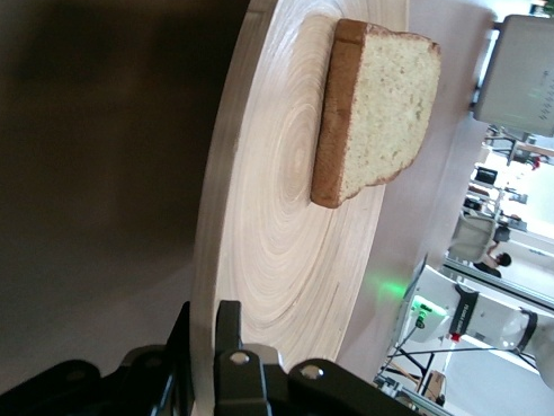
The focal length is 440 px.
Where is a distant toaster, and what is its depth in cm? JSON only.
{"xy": [538, 72], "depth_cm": 92.9}
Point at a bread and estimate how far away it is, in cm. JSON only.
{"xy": [375, 112], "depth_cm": 26.8}
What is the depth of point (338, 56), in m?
0.244
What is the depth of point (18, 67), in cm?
13.4
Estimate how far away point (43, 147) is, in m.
0.149
